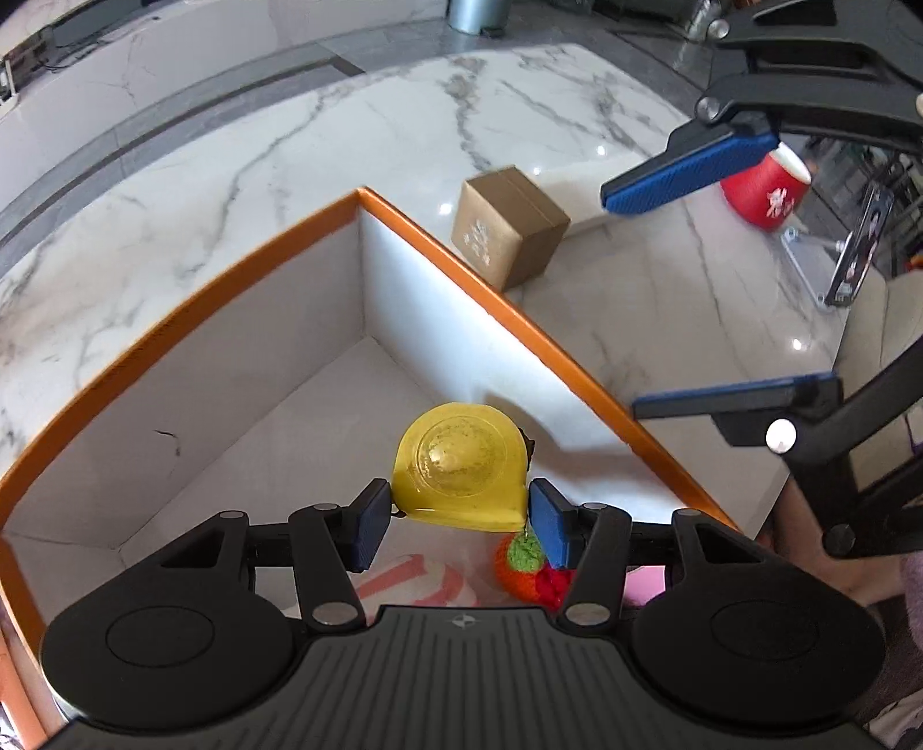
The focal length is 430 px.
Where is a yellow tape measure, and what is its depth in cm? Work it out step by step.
Pixel: (462, 464)
Edges: (395, 458), (527, 472)
Apparent size = √((527 - 395)² + (472 - 458)²) = 133 px
Physical size ≈ 4.7 cm
Depth = focal length · physical size / apparent size = 430 · 4.7 / 133 = 15.2 cm
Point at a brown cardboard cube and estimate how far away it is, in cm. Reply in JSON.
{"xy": [509, 228], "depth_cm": 23.7}
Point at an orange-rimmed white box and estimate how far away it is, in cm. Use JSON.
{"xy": [509, 312], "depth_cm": 14.0}
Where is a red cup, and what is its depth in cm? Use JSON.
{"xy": [764, 188], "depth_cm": 33.9}
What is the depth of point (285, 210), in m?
0.29
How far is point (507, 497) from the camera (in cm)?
14.4
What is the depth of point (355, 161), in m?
0.32
